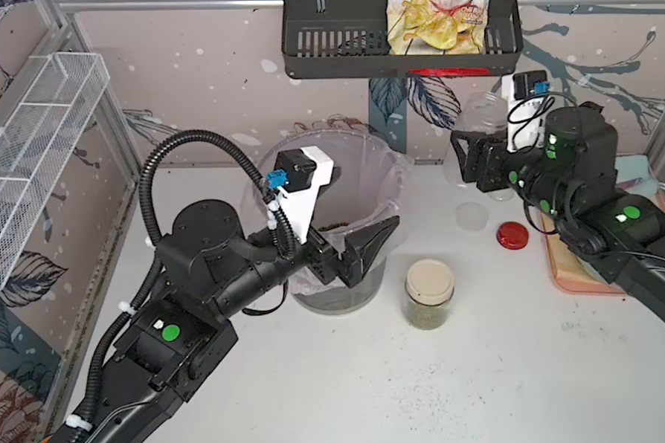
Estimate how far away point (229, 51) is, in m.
1.08
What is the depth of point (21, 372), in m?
0.88
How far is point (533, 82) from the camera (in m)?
0.62
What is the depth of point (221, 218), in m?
0.47
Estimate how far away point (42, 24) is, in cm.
96.4
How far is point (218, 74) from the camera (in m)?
1.11
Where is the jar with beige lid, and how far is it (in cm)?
(430, 282), 90.8 cm
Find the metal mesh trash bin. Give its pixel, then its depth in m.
(355, 299), 0.965 m
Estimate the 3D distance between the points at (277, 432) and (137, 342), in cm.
45.7
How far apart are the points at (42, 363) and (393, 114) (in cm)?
83.1
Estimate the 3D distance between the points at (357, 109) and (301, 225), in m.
0.70
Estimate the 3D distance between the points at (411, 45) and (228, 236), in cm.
57.0
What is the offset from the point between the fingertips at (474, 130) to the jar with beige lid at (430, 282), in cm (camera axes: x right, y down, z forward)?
-4.1, 23.2, 16.4
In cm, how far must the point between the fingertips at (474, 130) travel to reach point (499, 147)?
10.8
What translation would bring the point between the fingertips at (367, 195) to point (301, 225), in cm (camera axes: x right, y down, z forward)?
-6.5, 3.2, -8.0
